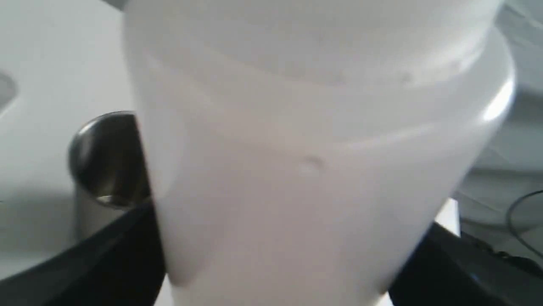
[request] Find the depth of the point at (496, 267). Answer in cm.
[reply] The point at (496, 267) sits about 8 cm away.
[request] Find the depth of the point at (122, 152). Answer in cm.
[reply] The point at (122, 152) sits about 35 cm away.
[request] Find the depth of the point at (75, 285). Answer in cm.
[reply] The point at (75, 285) sits about 7 cm away.
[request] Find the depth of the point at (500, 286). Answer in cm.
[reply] The point at (500, 286) sits about 7 cm away.
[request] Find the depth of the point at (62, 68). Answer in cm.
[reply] The point at (62, 68) sits about 47 cm away.
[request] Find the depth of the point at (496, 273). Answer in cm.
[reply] The point at (496, 273) sits about 7 cm away.
